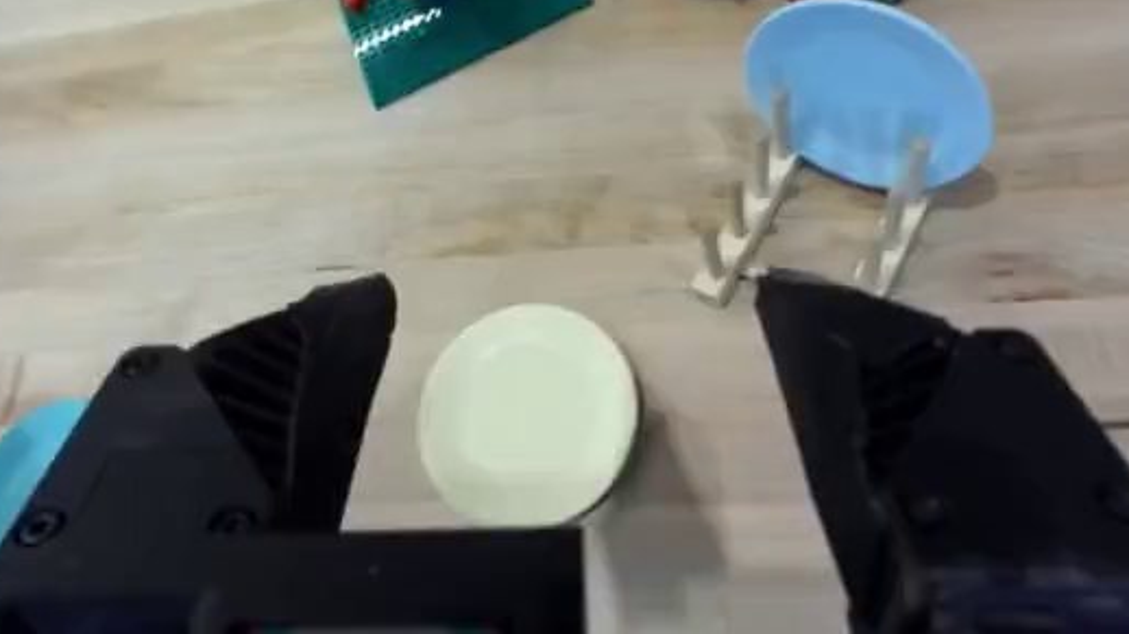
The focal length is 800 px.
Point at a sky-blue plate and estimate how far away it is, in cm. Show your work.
Position in the image: (881, 81)
Edge pixels: (750, 92), (986, 92)
Apparent span = 986 - 750 = 236 px
True span ≈ 10.9 cm
Distance = focal length * true span / apparent span = 800 * 10.9 / 236 = 36.9 cm
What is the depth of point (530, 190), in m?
0.468
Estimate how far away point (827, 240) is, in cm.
40.9
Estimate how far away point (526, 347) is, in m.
0.420
